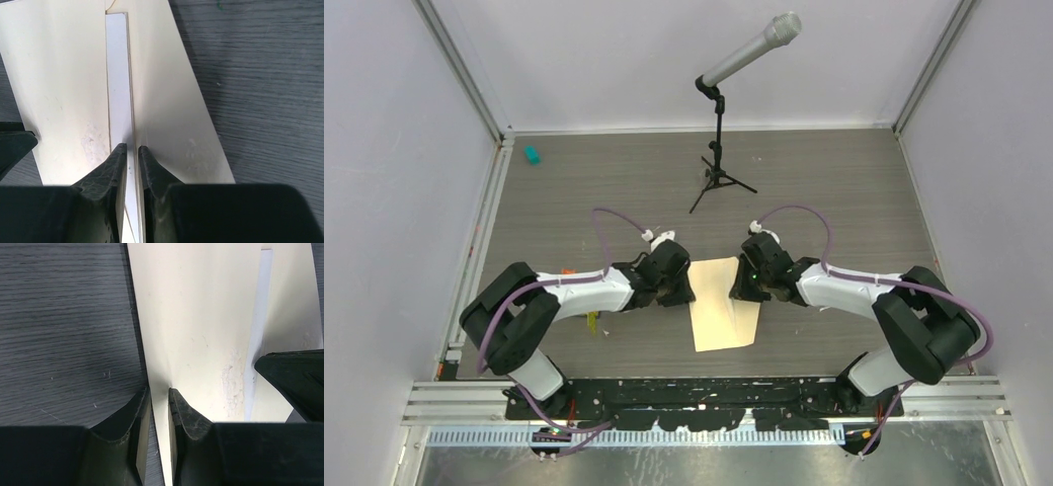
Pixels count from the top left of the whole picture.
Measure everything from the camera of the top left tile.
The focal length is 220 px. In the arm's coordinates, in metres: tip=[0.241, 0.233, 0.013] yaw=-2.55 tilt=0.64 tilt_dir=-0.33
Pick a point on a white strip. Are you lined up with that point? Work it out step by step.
White strip: pixel (119, 76)
Where the gripper would land if lowered straight down: (133, 149)
Error right in the picture ≈ -0.006 m
Error up in the picture ≈ 0.050 m
Picture right, in the arm's axes = (cos(yaw), sin(yaw)) = (cos(-2.55), sin(-2.55)) = (-0.830, -0.558)
Picture up, in the arm's axes = (-sin(yaw), cos(yaw)) = (0.558, -0.830)
Move = error right · picture right + error up · picture up = -0.006 · (-0.830, -0.558) + 0.050 · (0.558, -0.830) = (0.033, -0.038) m
Goal = tip + move = (0.241, 0.233) + (0.033, -0.038) = (0.274, 0.195) m
Distance to move = √(0.033² + (-0.038)²) = 0.050 m
Lined up (within 0.02 m)? 0.050 ≥ 0.02, so no
